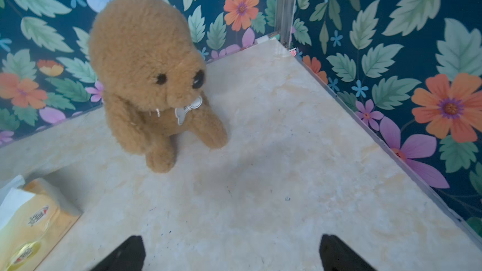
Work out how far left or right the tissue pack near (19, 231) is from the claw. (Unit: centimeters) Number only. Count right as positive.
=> -29.1
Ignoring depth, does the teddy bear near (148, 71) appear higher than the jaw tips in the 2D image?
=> yes
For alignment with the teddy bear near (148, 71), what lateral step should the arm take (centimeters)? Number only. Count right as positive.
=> -8.0
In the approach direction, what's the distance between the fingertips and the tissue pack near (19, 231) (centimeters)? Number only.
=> 11.5
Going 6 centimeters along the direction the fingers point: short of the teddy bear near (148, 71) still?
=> yes
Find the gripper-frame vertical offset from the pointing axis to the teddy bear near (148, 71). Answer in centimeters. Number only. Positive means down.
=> -6.2
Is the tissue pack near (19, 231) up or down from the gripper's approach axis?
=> down
